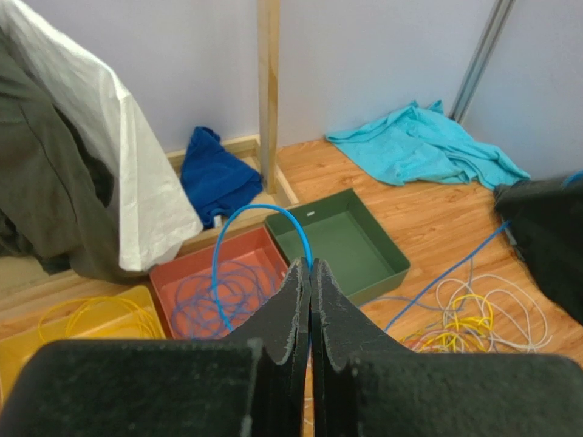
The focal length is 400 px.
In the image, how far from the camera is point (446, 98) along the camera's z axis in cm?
101.4

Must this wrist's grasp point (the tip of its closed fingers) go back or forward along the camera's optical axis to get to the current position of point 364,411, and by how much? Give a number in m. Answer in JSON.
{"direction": "back", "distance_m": 0.118}

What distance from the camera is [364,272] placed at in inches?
27.58

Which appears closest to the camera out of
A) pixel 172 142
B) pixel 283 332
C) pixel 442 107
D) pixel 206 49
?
pixel 283 332

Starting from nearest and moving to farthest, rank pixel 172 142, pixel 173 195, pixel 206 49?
pixel 173 195, pixel 206 49, pixel 172 142

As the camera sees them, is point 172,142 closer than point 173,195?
No

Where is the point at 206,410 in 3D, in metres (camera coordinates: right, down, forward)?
(-0.006, 0.015, 0.030)

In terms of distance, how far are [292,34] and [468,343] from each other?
619mm

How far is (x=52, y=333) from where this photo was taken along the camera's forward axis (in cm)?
57.6

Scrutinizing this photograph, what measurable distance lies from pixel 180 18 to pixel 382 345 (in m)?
0.682

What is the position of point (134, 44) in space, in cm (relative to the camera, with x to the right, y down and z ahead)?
(-24.7, -27.6, 63.5)

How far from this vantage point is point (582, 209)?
18.2 centimetres

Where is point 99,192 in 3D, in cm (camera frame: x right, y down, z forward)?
(-22.8, -3.1, 47.9)

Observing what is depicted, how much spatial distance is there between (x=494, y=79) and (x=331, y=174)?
1.558 feet

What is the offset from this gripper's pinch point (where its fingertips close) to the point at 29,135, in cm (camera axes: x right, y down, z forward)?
(-25.8, -10.0, 23.9)

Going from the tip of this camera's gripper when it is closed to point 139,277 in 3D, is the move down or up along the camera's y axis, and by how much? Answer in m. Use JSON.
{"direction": "down", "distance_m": 0.069}

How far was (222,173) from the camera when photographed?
771mm

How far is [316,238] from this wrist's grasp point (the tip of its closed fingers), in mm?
599

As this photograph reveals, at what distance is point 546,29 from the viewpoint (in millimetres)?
775

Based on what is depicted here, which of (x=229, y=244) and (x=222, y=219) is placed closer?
(x=229, y=244)

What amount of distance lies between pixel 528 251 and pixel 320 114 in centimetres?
51.2

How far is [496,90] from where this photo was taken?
933mm

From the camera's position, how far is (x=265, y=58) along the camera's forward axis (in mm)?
595

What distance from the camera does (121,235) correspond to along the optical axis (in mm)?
444

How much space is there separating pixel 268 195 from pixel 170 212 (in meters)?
0.320

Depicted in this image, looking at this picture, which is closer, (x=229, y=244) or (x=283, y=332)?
(x=283, y=332)

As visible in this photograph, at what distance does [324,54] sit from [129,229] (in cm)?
53.6
